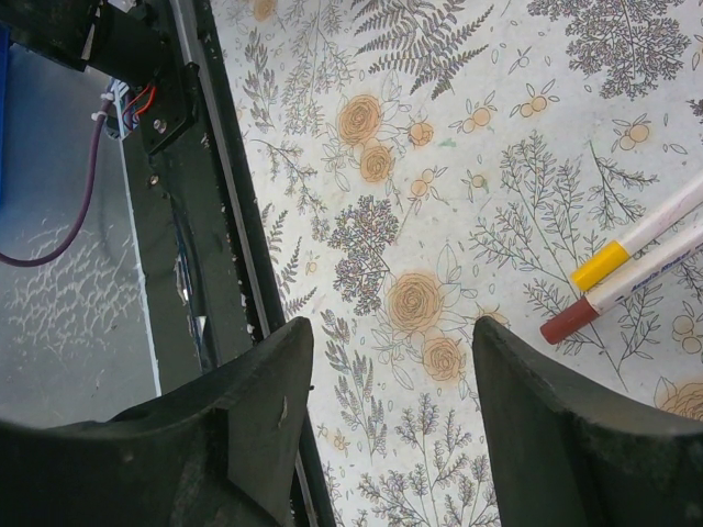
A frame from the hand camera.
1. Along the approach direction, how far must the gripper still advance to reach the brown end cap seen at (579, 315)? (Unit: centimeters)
6.1 cm
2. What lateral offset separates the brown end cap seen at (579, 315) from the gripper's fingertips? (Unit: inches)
right 3.9 in
